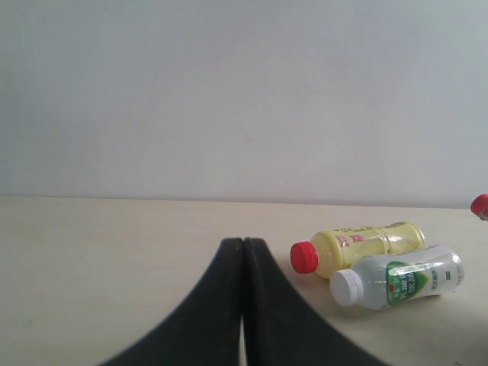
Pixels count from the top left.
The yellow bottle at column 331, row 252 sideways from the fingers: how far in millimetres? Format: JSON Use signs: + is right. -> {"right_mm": 114}
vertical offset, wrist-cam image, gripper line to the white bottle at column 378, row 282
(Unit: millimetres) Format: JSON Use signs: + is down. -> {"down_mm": 207}
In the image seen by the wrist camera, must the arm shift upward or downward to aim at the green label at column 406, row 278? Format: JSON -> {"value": "down"}
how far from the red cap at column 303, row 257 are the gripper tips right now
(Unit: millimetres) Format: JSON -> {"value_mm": 389}
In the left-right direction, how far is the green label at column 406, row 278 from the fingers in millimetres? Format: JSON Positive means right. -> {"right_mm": 191}
